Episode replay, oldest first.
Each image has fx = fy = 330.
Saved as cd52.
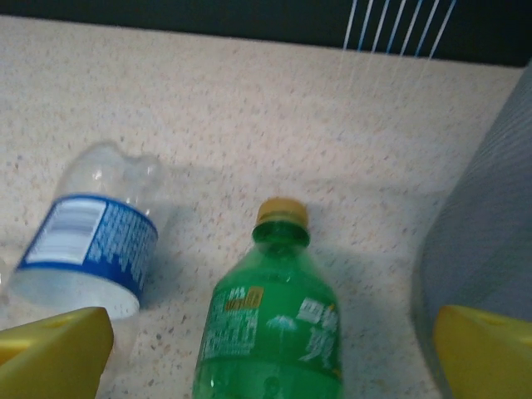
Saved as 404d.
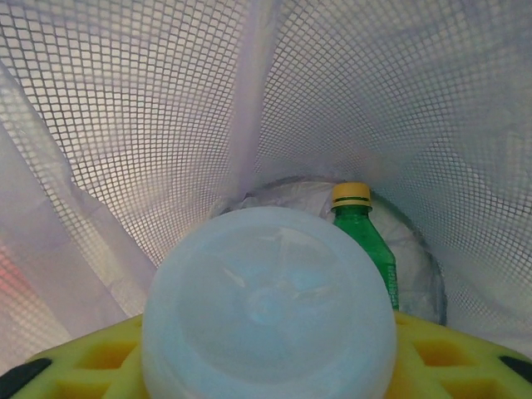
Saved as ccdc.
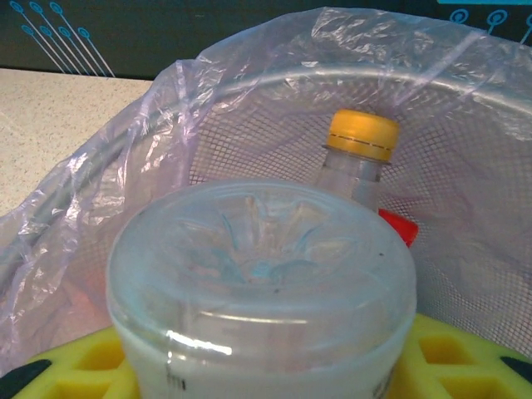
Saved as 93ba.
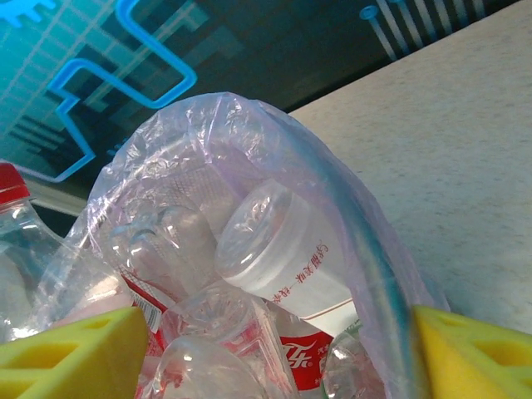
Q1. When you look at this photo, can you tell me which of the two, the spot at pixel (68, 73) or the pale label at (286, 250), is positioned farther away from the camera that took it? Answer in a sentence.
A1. The spot at pixel (68, 73) is more distant.

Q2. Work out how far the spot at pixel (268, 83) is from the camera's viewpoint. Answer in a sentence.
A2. That's 0.525 meters.

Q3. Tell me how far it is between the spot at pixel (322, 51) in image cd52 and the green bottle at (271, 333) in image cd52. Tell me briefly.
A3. Straight line: 0.375 meters.

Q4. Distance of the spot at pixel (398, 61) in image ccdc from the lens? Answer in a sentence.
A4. I'd say 0.135 meters.

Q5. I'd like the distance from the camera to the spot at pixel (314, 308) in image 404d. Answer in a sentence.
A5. The camera is 0.074 meters from the spot at pixel (314, 308) in image 404d.

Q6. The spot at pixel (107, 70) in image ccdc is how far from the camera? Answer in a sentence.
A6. I'd estimate 0.566 meters.

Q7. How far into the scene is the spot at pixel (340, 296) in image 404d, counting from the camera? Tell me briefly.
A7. About 0.074 meters.

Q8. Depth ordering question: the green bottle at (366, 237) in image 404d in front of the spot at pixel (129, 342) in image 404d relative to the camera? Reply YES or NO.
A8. NO

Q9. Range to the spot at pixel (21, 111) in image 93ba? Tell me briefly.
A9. About 0.622 meters from the camera.

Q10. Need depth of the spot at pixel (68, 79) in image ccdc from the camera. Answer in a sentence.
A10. I'd say 0.589 meters.

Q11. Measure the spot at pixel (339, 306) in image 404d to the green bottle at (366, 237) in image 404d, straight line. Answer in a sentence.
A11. That's roughly 0.181 meters.

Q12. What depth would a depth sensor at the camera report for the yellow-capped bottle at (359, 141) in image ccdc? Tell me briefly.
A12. Close to 0.121 meters.

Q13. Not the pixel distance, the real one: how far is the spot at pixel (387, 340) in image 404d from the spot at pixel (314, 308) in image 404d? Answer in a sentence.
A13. They're about 0.016 meters apart.

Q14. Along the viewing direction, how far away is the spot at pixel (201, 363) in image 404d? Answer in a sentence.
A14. That's 0.065 meters.

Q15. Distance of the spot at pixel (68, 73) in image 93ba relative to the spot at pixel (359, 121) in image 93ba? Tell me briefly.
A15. roughly 0.475 meters

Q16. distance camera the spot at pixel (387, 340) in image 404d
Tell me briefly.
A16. Approximately 0.067 meters.

